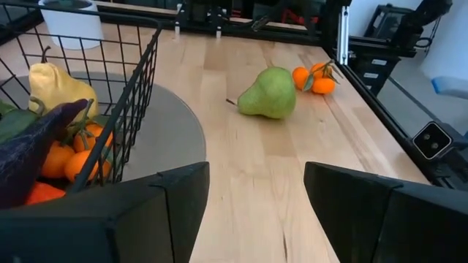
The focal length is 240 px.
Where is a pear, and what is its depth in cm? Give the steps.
Location: (267, 99)
Edges: (264, 115), (271, 67)
Span in the image = √((271 − 264)² + (115 − 67)²) = 49 px
Actual span ≈ 7.5 cm
Depth = focal length × actual span ÷ span in the image = 240 × 7.5 ÷ 49 = 36.7 cm
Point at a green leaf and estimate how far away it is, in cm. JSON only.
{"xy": [308, 86], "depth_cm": 45.4}
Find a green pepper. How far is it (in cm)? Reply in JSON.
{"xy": [18, 117], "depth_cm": 21.6}
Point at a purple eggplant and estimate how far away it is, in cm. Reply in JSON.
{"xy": [25, 150], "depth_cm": 18.4}
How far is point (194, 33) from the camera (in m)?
0.637
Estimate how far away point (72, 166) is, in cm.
21.8
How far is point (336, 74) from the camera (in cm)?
54.8
